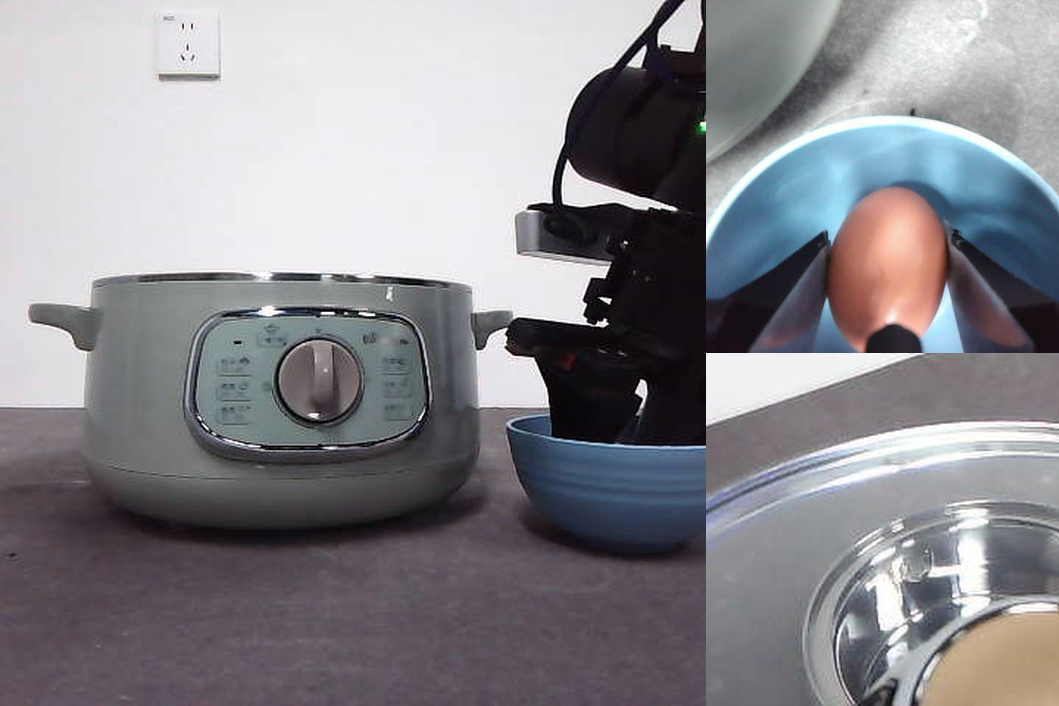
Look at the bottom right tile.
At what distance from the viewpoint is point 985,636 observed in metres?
0.114

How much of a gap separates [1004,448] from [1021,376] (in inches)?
30.69

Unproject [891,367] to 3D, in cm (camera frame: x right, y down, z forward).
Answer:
(1.2, -20.5, 101.2)

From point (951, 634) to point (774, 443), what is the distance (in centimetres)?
81.1

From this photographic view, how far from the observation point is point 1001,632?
0.114 meters

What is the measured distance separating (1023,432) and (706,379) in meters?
0.746

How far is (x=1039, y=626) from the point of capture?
114 mm

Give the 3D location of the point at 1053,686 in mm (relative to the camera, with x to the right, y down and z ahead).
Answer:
(23, 22, 107)

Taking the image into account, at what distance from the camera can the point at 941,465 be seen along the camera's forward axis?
0.220 meters

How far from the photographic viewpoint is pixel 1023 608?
0.383 ft

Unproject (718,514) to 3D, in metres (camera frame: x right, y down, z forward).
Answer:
(-0.041, -0.004, 0.212)

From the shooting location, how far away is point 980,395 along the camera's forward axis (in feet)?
3.108

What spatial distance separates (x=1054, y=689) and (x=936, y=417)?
826 mm

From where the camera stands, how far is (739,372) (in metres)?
0.933

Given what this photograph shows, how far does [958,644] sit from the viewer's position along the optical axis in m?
0.114

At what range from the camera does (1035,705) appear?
0.345ft
